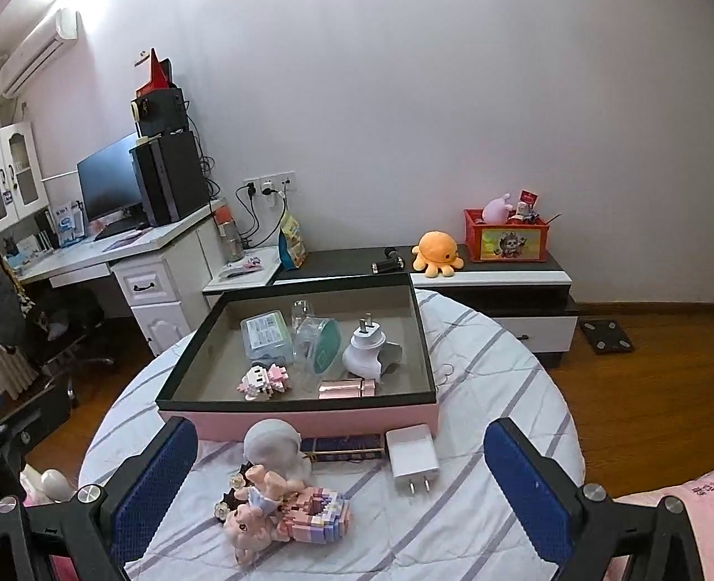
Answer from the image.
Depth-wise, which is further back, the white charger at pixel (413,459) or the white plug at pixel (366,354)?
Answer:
The white plug.
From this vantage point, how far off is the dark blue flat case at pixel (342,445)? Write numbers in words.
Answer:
Twenty-nine centimetres.
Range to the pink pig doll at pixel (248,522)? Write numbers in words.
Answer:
Twenty centimetres.
